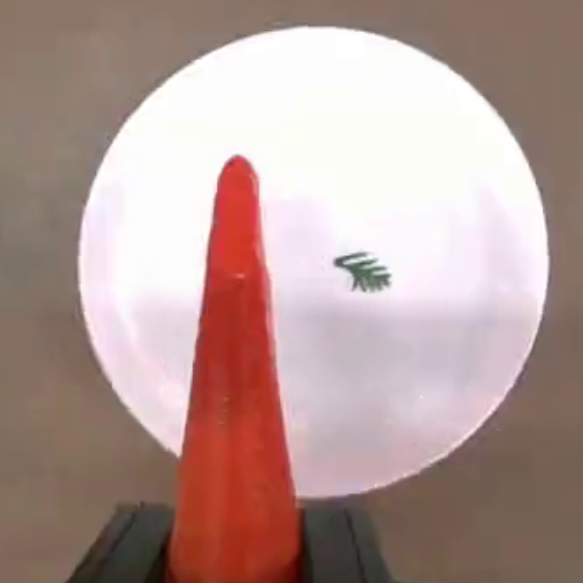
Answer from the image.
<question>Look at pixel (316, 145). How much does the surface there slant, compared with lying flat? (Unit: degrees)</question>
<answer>~5 deg</answer>
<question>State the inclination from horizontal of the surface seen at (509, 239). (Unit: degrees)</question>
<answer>~24 deg</answer>
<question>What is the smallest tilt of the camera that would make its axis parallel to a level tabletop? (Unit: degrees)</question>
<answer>~85 deg</answer>
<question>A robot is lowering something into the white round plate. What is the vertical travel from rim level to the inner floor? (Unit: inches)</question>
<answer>~0.5 inches</answer>
